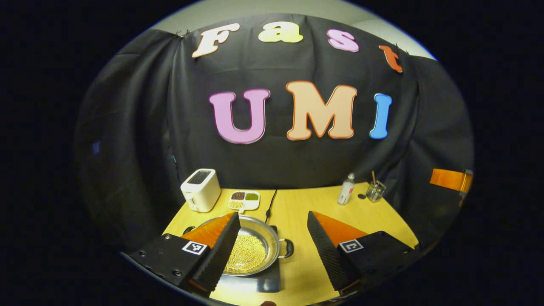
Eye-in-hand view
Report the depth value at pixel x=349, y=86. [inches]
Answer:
20.2
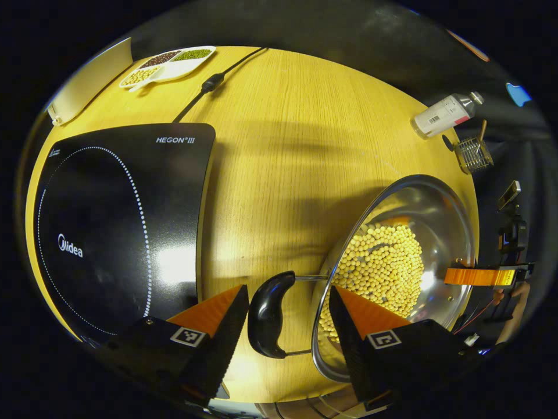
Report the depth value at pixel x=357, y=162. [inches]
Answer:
8.7
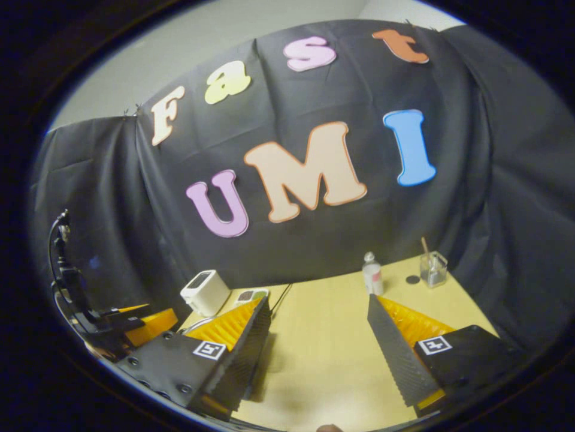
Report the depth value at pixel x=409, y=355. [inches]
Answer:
2.1
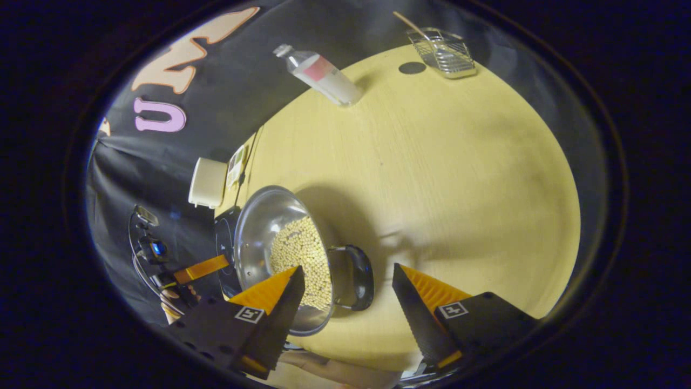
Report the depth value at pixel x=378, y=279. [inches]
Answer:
7.7
